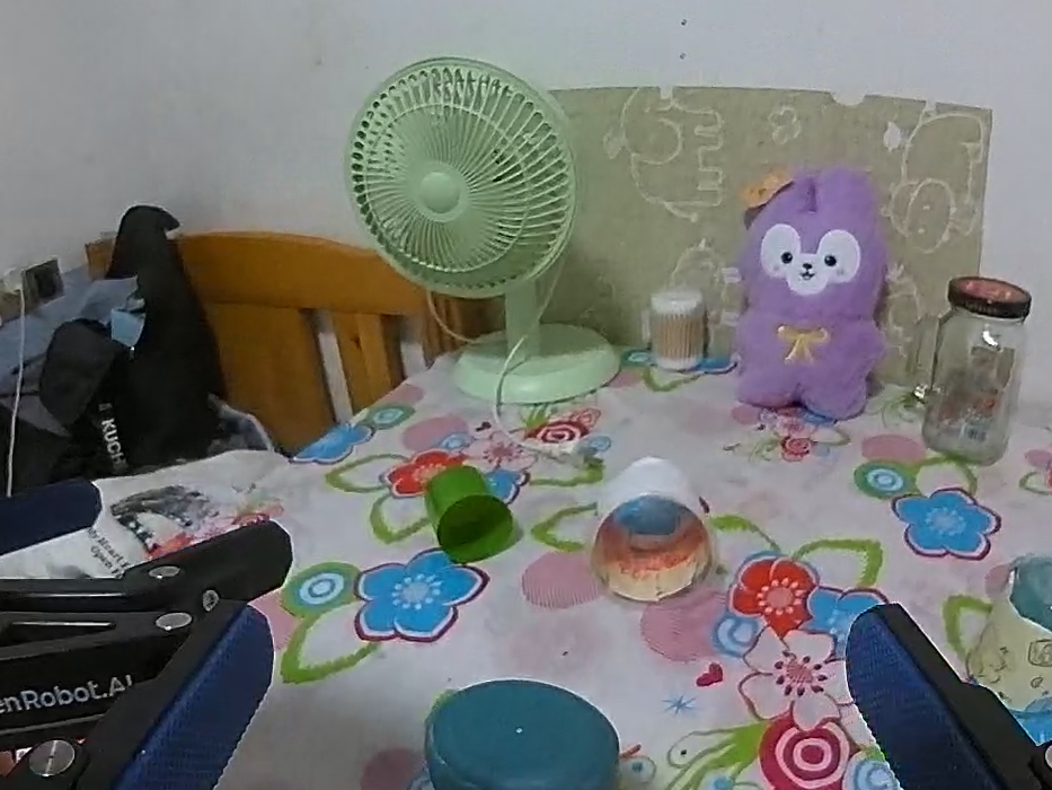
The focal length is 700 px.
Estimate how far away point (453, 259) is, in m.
0.59
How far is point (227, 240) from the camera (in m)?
0.97
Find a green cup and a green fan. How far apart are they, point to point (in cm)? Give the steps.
Green cup: at (471, 524), depth ≈ 48.3 cm
Green fan: at (459, 151), depth ≈ 53.2 cm
Offset across the image ≈ 29.0 cm
Depth offset = 53.2 − 48.3 = 4.9 cm
Total distance = √(offset across the image² + depth offset²) = √(29.0² + 4.9²) = 29.4 cm
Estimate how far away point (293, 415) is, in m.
1.09
